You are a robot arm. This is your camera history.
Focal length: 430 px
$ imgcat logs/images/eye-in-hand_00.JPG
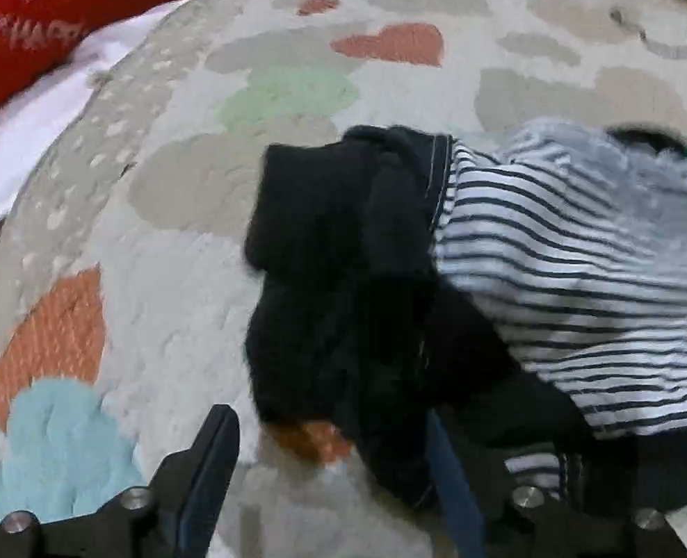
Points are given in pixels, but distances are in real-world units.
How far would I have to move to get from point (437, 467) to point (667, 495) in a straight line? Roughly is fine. 87 mm
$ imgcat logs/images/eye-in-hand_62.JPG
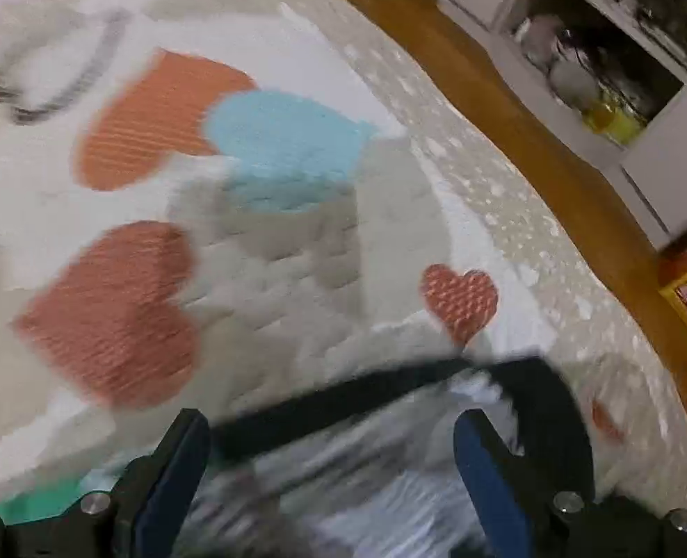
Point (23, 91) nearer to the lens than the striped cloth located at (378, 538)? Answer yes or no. no
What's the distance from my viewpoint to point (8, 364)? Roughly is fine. 149 mm
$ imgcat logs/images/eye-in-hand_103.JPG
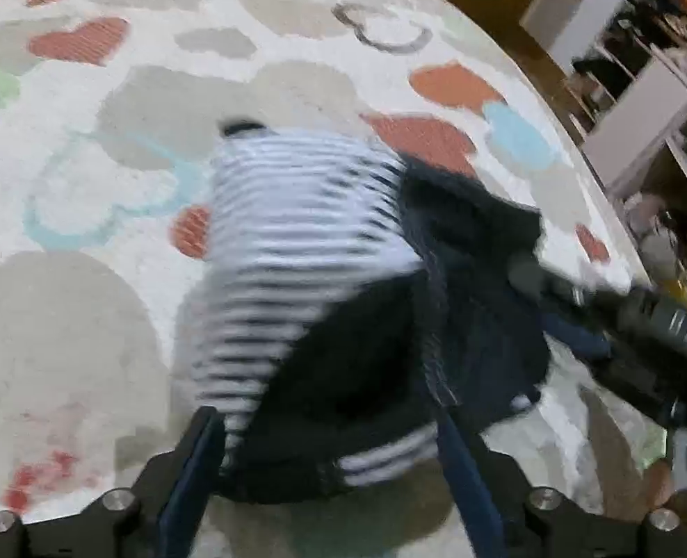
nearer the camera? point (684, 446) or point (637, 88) point (684, 446)
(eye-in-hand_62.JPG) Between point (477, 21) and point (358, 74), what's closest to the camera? point (358, 74)
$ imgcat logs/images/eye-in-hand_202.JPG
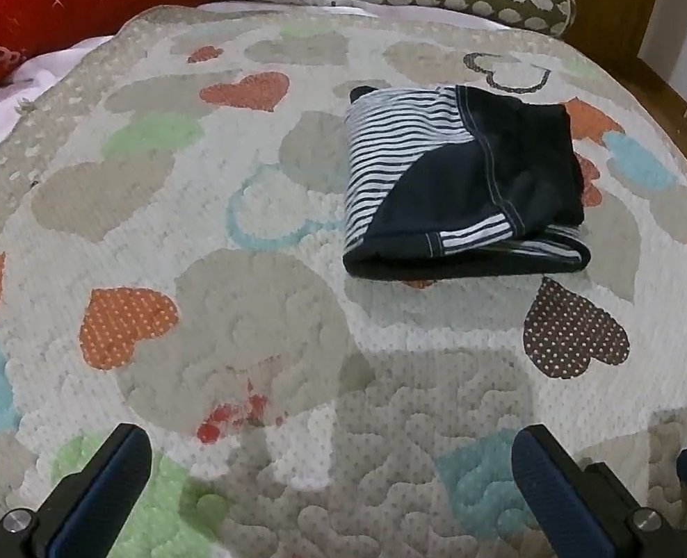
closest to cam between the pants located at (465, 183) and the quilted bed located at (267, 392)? the quilted bed
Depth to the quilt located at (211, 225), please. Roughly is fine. 264 mm
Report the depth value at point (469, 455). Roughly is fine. 176 mm
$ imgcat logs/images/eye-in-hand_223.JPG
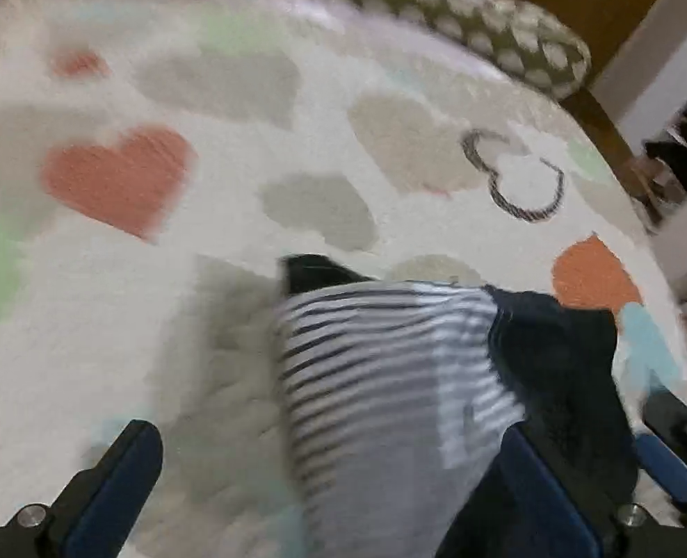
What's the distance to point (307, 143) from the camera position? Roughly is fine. 273 mm
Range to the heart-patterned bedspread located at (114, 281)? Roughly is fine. 175 mm
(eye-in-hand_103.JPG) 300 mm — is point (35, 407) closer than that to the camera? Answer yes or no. yes
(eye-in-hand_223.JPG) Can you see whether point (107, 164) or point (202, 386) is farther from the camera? point (107, 164)
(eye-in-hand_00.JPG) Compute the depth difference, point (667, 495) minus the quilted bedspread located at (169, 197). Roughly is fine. -125 mm
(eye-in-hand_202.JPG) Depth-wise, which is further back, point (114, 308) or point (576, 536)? point (114, 308)
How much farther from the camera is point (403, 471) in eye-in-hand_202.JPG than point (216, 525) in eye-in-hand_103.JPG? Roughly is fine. 39 mm
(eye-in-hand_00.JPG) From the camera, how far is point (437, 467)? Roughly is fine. 100 mm
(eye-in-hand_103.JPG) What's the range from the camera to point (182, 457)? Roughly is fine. 86 mm
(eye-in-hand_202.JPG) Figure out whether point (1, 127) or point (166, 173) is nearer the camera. point (166, 173)
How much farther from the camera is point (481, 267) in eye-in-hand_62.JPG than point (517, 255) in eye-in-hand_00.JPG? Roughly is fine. 93 mm
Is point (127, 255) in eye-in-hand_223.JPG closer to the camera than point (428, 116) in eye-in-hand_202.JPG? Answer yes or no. yes
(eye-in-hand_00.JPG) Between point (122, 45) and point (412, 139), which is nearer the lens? point (412, 139)
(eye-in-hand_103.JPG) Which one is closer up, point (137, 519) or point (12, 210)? point (137, 519)
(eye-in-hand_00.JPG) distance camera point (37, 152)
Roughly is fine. 301 mm
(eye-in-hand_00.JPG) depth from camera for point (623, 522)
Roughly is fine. 63 mm
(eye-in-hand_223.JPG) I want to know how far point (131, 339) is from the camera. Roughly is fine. 163 mm
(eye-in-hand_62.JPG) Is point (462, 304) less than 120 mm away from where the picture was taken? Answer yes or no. no
